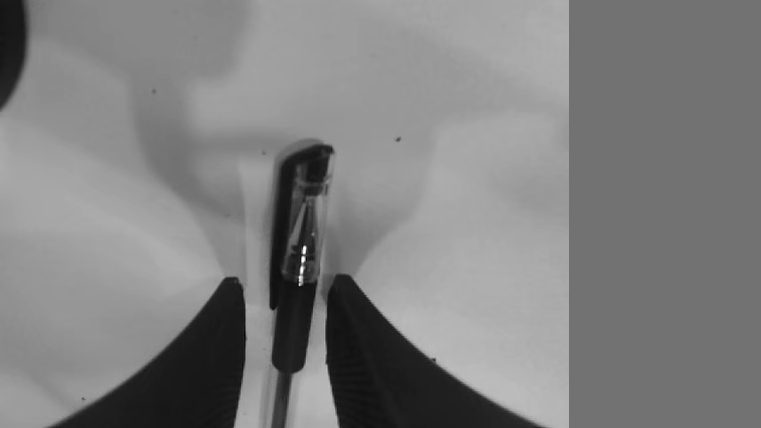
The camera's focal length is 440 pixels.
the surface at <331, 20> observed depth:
100 mm
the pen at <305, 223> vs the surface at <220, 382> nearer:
the surface at <220, 382>
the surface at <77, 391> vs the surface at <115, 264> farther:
the surface at <77, 391>
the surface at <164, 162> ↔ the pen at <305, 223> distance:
43 mm
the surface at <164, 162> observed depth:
121 mm
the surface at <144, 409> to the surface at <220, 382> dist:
21 mm
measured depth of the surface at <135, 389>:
69 mm
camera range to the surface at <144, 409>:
63 mm
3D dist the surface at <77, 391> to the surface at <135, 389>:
118 mm
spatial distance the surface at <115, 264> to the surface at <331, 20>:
96 mm
